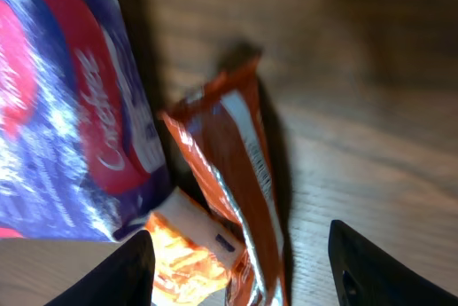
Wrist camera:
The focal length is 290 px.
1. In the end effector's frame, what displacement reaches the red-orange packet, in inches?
0.3 inches left / 1.2 inches up / 1.7 inches forward.
